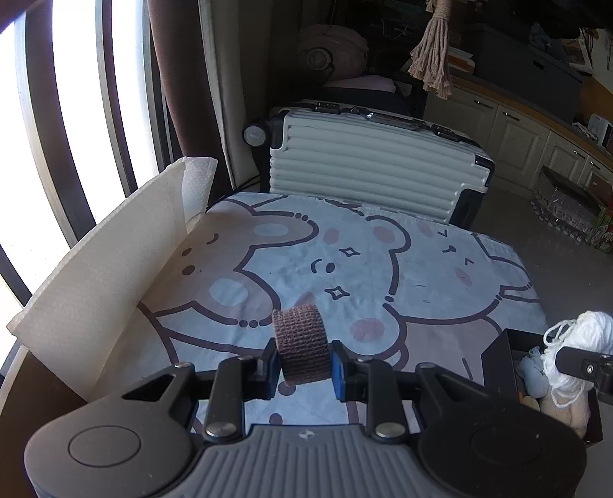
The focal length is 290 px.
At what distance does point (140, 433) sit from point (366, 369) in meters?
0.078

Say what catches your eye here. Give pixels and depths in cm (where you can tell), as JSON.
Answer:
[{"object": "bear-print cloth", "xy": [345, 261], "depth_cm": 49.1}, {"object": "brown bandage roll", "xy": [302, 345], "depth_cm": 13.2}, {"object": "yarn ball", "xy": [590, 333]}, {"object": "barred window", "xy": [77, 96]}]

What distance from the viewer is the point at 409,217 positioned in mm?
580

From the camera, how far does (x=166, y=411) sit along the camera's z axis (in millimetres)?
64

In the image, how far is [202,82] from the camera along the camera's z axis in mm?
413

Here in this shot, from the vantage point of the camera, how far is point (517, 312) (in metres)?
0.428

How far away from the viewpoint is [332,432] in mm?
60

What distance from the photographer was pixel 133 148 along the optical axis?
1.566 feet

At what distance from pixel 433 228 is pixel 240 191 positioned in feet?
1.484

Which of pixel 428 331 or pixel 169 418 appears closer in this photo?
pixel 169 418

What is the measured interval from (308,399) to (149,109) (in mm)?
630

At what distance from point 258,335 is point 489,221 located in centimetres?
109.0

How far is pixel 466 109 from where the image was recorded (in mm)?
1032

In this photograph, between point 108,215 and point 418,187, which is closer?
point 108,215

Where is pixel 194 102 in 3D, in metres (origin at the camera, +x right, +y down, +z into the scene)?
(-0.213, -0.343, 0.443)

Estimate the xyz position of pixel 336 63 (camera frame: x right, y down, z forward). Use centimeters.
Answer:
(8.2, -58.1, 60.1)

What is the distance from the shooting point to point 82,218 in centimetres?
35.1
